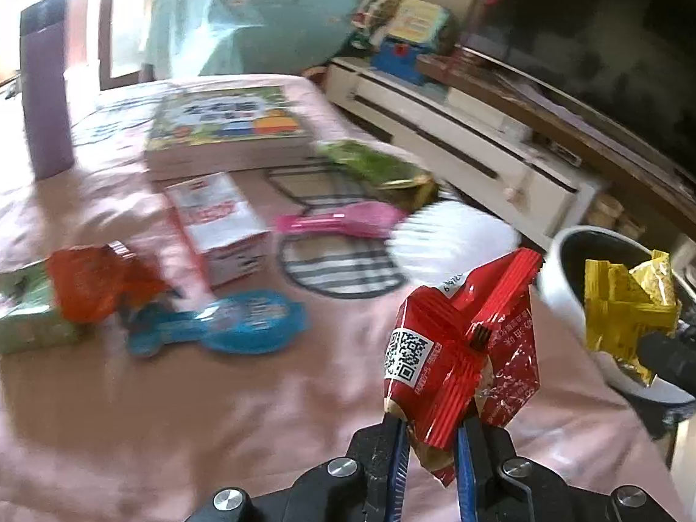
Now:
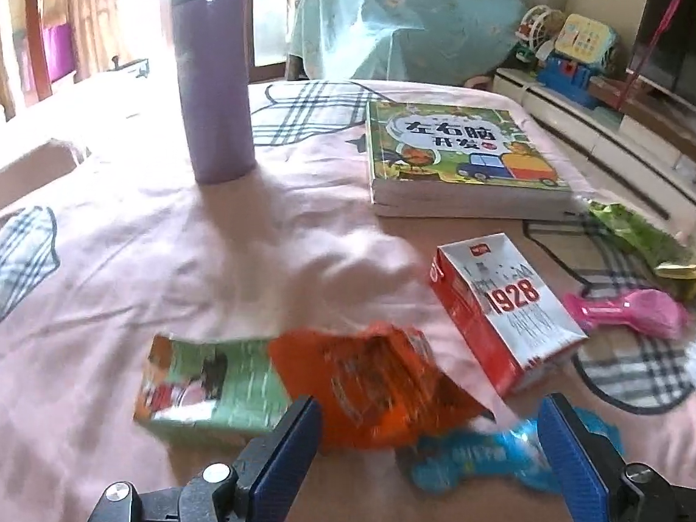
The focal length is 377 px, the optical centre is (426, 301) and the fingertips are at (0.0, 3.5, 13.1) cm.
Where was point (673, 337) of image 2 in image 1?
[385, 235]
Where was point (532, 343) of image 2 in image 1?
[214, 240]
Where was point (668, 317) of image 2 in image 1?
[382, 219]
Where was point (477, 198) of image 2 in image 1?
[221, 154]
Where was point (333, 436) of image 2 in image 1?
[73, 312]
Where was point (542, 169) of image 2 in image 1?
[287, 124]
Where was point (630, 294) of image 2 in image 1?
[348, 207]
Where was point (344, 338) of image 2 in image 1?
[85, 249]
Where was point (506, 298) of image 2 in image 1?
[208, 214]
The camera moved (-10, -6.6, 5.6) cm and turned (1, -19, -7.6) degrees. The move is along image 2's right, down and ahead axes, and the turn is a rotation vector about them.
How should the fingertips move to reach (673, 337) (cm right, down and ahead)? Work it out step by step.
Same point in image 1: (385, 235)
Lens distortion: too large to triangulate
Depth by eye ≈ 21.9 cm
Right of the camera ≈ 17.1 cm
Down from the camera ≈ 2.5 cm
Offset = (right, down, depth) - fingertips = (17.1, 2.5, 21.9) - (0.0, 3.5, 13.1) = (17.1, -1.0, 8.8) cm
If I closed now, would that point be between the fingertips? no
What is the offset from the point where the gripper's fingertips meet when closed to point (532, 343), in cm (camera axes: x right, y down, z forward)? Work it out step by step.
Same point in image 1: (214, 240)
Lens distortion: too large to triangulate
Depth by eye ≈ 17.5 cm
Right of the camera ≈ 5.1 cm
Down from the camera ≈ 2.0 cm
Offset = (right, down, depth) - fingertips = (5.1, 2.0, 17.5) - (0.0, 3.5, 13.1) = (5.1, -1.5, 4.4) cm
If I closed now, would that point be between the fingertips? no
